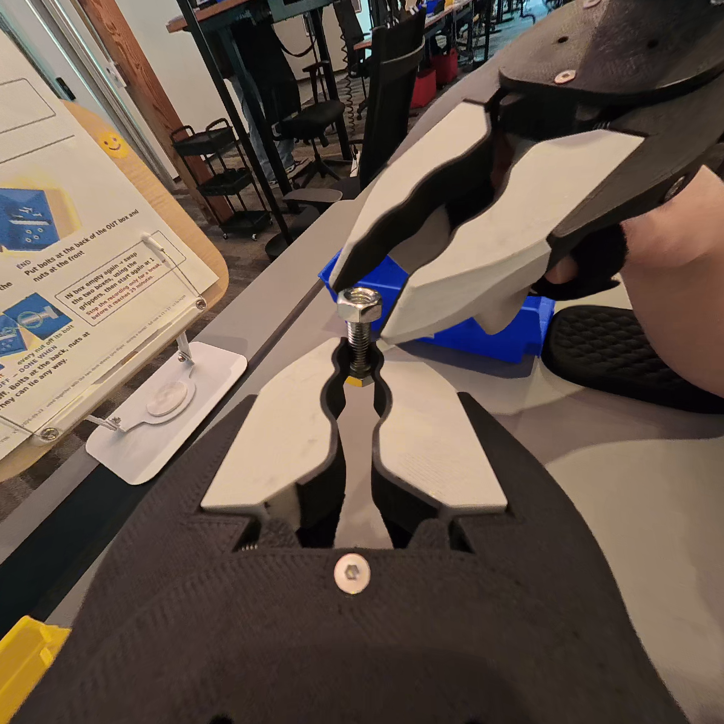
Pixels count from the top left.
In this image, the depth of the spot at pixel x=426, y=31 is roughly 3.4 m.
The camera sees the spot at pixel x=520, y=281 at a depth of 0.1 m.
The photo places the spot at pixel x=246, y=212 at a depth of 2.5 m.
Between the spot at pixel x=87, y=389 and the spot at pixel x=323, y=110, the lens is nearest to the spot at pixel x=87, y=389.
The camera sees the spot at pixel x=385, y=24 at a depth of 2.8 m.
